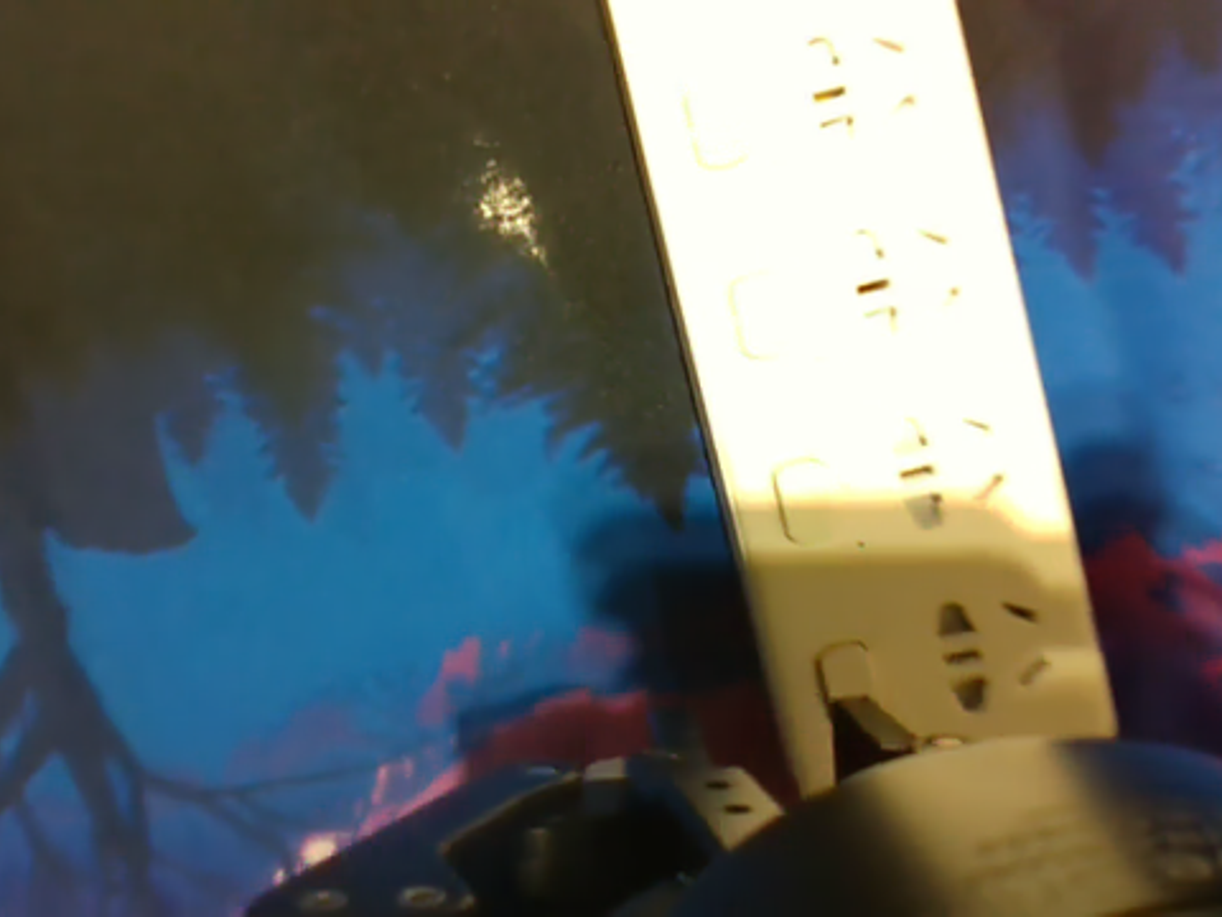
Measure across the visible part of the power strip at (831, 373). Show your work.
Physical size ≈ 7.2 cm
Edge pixels: (702, 403), (1027, 329)
Size in the image = √((1027 − 702)² + (403 − 329)²) = 333 px
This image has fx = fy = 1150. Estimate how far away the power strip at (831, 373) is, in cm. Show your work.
Depth = focal length × physical size ÷ size in the image = 1150 × 7.2 ÷ 333 = 24.9 cm
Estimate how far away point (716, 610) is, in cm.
28.4
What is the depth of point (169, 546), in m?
0.284
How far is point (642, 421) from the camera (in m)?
0.281
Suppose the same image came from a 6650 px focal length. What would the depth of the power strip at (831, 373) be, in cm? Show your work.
Depth = focal length × physical size ÷ size in the image = 6650 × 7.2 ÷ 333 = 143.8 cm
